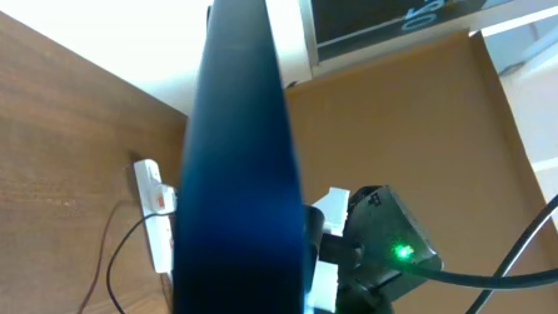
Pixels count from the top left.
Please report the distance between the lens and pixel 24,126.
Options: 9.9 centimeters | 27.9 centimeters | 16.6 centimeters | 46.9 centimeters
46.9 centimeters
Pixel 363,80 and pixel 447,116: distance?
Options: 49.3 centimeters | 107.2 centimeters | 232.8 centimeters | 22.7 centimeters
22.7 centimeters
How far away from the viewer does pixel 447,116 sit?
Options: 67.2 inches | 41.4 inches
41.4 inches
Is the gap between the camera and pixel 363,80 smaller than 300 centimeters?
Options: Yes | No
Yes
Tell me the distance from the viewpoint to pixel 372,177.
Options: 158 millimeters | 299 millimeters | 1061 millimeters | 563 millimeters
1061 millimeters
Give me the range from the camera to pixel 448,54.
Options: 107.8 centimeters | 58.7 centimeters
107.8 centimeters
